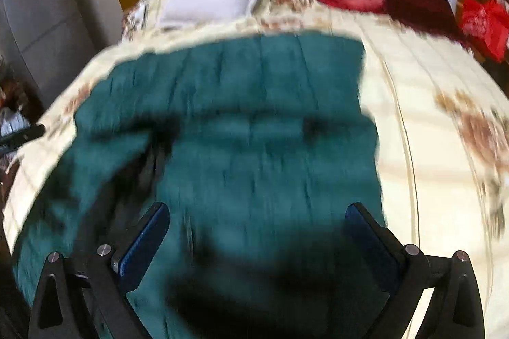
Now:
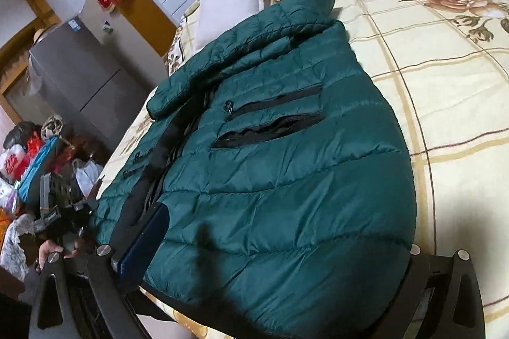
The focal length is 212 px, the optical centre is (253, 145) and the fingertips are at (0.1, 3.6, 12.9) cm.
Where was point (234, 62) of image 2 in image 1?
[205, 119]
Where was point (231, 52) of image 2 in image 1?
[207, 105]
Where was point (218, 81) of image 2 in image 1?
[173, 131]
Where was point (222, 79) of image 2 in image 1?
[181, 133]
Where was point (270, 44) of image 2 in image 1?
[270, 117]
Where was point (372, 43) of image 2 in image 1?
[403, 189]
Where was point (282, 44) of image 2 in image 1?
[289, 129]
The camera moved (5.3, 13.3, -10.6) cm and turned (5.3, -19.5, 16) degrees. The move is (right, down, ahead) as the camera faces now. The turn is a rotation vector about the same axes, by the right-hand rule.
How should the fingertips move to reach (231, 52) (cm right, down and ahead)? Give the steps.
Match in image 1: (207, 105)
Lens distortion: too large to triangulate
Depth by eye ≈ 31.2 cm
Right of the camera ≈ -3.5 cm
Down from the camera ≈ -14.8 cm
Offset = (right, down, depth) - fingertips = (-3.5, -14.8, 31.2) - (0.1, 3.6, 12.9) = (-3.6, -18.4, 18.3) cm
Between the fingers? no
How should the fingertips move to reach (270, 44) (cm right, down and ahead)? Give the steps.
Match in image 1: (270, 117)
Lens distortion: too large to triangulate
Depth by eye ≈ 29.3 cm
Right of the camera ≈ 2.5 cm
Down from the camera ≈ -15.2 cm
Offset = (right, down, depth) - fingertips = (2.5, -15.2, 29.3) - (0.1, 3.6, 12.9) = (2.4, -18.8, 16.4) cm
Between the fingers? no
